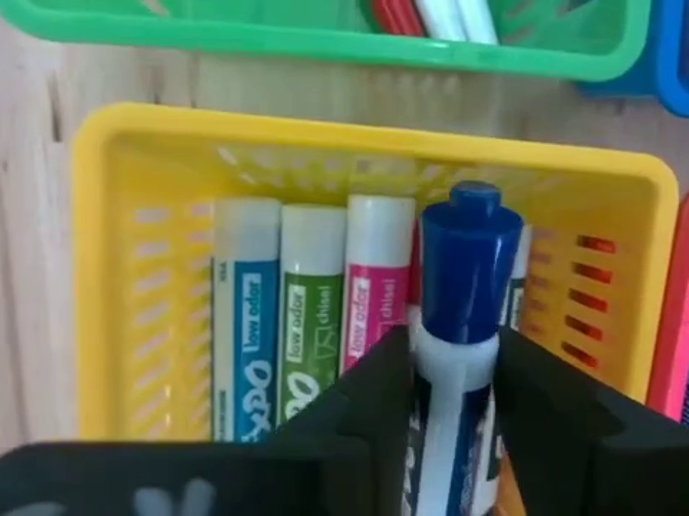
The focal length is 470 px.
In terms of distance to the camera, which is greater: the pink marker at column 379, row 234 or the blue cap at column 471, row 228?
The pink marker
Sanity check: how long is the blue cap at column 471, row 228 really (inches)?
1.1 in
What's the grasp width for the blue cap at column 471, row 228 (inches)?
0.6 in
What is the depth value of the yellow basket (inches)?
3.6 in
